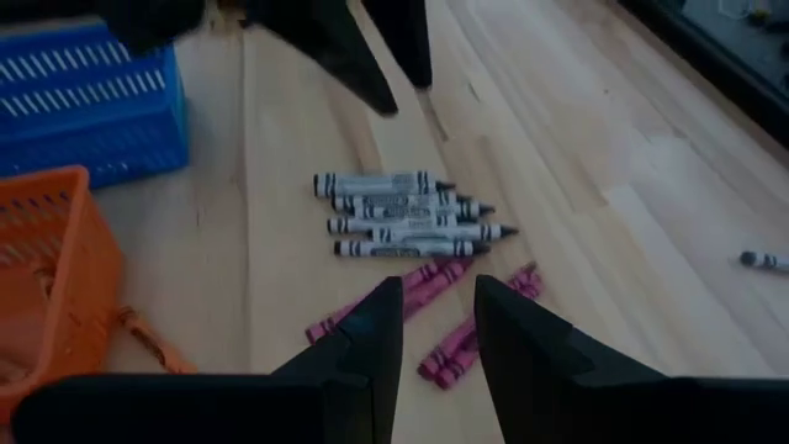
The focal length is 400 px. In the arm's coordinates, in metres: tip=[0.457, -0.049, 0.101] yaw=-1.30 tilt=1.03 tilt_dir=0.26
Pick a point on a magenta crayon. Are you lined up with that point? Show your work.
Magenta crayon: pixel (428, 270)
Where the gripper would land if lowered vertically: (418, 398)
Gap right in the picture ≈ 0.007 m
Gap up in the picture ≈ 0.067 m
Picture right, in the arm's axes = (cos(yaw), sin(yaw)) = (cos(-1.30), sin(-1.30)) = (0.267, -0.964)
Picture up, in the arm's axes = (-sin(yaw), cos(yaw)) = (0.964, 0.267)
Move = gap right · picture right + gap up · picture up = 0.007 · (0.267, -0.964) + 0.067 · (0.964, 0.267) = (0.066, 0.011) m
New position = tip + move = (0.457, -0.049) + (0.066, 0.011) = (0.523, -0.038) m
Length of the move = √(0.066² + 0.011²) = 0.067 m
Lined up (within 0.02 m)? 0.067 ≥ 0.02, so no
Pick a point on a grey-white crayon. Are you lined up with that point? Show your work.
Grey-white crayon: pixel (414, 183)
Where the gripper would land if lowered vertically: (418, 398)
Gap right in the picture ≈ 0.001 m
Gap up in the picture ≈ 0.134 m
Picture right, in the arm's axes = (cos(yaw), sin(yaw)) = (cos(-1.30), sin(-1.30)) = (0.267, -0.964)
Picture up, in the arm's axes = (-sin(yaw), cos(yaw)) = (0.964, 0.267)
Move = gap right · picture right + gap up · picture up = 0.001 · (0.267, -0.964) + 0.134 · (0.964, 0.267) = (0.129, 0.035) m
New position = tip + move = (0.457, -0.049) + (0.129, 0.035) = (0.586, -0.014) m
Length of the move = √(0.129² + 0.035²) = 0.134 m
Lined up (within 0.02 m)? 0.134 ≥ 0.02, so no
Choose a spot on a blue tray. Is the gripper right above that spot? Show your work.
Blue tray: pixel (91, 100)
Where the gripper would land if lowered vertically: (418, 398)
Gap right in the picture ≈ -0.249 m
Gap up in the picture ≈ 0.212 m
Picture right, in the arm's axes = (cos(yaw), sin(yaw)) = (cos(-1.30), sin(-1.30)) = (0.267, -0.964)
Picture up, in the arm's axes = (-sin(yaw), cos(yaw)) = (0.964, 0.267)
Move = gap right · picture right + gap up · picture up = -0.249 · (0.267, -0.964) + 0.212 · (0.964, 0.267) = (0.138, 0.297) m
New position = tip + move = (0.457, -0.049) + (0.138, 0.297) = (0.595, 0.248) m
Length of the move = √(0.138² + 0.297²) = 0.327 m
Lined up (within 0.02 m)? 0.327 ≥ 0.02, so no
